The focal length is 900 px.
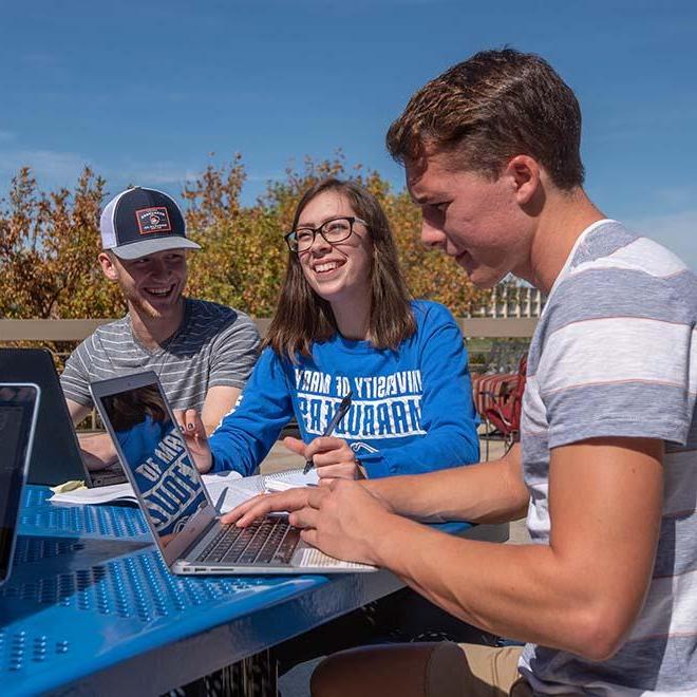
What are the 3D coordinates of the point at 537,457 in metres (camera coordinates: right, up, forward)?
(0.27, -0.16, 1.30)

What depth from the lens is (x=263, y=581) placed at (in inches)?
52.6

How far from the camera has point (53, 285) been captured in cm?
1153

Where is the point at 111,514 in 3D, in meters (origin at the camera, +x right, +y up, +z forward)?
(-0.48, -0.34, 1.84)

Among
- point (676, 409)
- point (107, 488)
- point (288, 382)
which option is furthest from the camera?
point (288, 382)

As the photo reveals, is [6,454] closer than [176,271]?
Yes

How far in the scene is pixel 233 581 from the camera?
4.39 ft

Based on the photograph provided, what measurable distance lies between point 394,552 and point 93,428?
6.00 m

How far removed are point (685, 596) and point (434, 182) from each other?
70 centimetres

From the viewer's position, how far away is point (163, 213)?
126 inches

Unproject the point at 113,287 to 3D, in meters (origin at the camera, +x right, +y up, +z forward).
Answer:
(-2.88, 0.74, 11.05)

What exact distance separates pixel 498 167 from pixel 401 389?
129 cm

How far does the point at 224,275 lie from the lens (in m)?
13.2

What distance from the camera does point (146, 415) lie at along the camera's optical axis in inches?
61.7

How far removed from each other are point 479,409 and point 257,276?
649cm

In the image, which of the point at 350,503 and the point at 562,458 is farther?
the point at 350,503

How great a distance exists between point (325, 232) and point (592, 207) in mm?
1474

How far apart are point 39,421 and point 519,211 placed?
1208mm

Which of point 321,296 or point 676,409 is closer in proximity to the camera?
point 676,409

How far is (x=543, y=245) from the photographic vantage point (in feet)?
4.50

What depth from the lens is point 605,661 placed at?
1.23m

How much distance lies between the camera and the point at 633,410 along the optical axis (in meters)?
1.08

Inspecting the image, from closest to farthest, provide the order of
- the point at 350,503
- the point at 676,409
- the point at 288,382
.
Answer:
the point at 676,409 < the point at 350,503 < the point at 288,382
